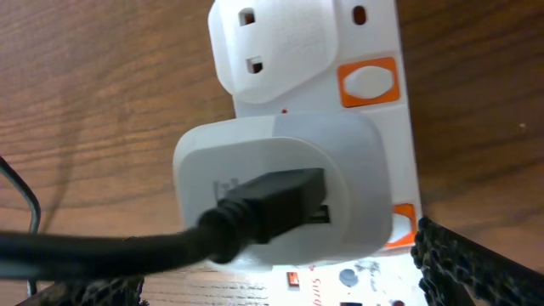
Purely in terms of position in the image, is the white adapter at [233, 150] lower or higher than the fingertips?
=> higher
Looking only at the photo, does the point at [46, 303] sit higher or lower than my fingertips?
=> lower
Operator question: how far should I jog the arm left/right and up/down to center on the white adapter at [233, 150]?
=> 0.010m to the left / 0.040m up
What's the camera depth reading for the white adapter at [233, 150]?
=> 0.077m
